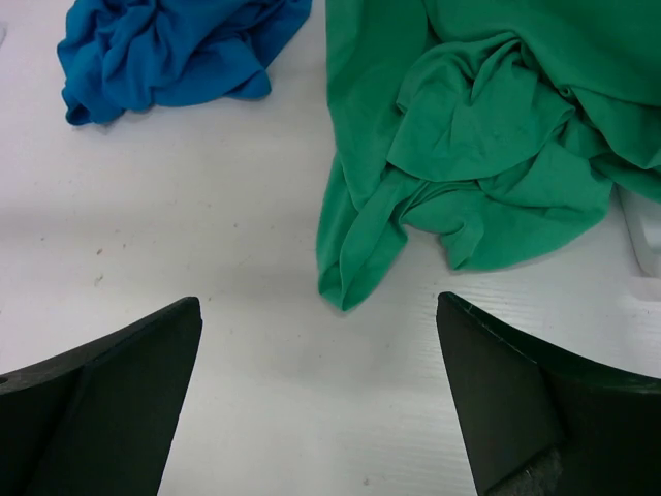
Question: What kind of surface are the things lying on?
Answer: A flat, whitish surface with small marks

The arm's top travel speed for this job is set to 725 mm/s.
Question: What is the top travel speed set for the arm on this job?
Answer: The arm's top travel speed is set to 725 mm/s.

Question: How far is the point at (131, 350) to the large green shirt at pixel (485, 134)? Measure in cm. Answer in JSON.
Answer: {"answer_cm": 24.4}

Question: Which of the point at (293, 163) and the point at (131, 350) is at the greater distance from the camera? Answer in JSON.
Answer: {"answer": "point at (293, 163)"}

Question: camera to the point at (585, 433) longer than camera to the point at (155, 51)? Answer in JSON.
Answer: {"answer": false}

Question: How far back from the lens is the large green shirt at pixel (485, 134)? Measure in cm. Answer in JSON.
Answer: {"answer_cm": 26.5}

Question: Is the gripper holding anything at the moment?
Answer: No, the gripper's jaws are open and empty.

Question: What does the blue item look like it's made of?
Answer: It seems to be made of soft fabric.

